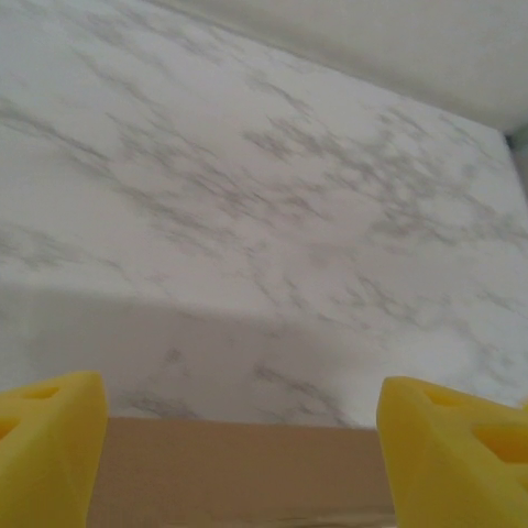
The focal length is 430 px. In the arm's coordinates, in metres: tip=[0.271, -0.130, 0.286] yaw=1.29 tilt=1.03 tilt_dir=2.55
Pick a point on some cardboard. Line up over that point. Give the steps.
Cardboard: at (168, 472)
Where the gripper would land: (126, 426)
Error right in the image ≈ 0.018 m
Error up in the image ≈ -0.018 m
Image right, in the arm's axes = (cos(yaw), sin(yaw)) = (cos(1.29), sin(1.29)) = (0.277, 0.961)
Image up, in the arm's axes = (-sin(yaw), cos(yaw)) = (-0.961, 0.277)
Move = error right × image right + error up × image up = 0.018 × (0.277, 0.961) + (-0.018) × (-0.961, 0.277) = (0.022, 0.012) m
New position = tip + move = (0.271, -0.130) + (0.022, 0.012) = (0.293, -0.118) m
Length of the move = √(0.022² + 0.012²) = 0.025 m
Lined up already (within 0.02 m)? 0.025 ≥ 0.02, so no
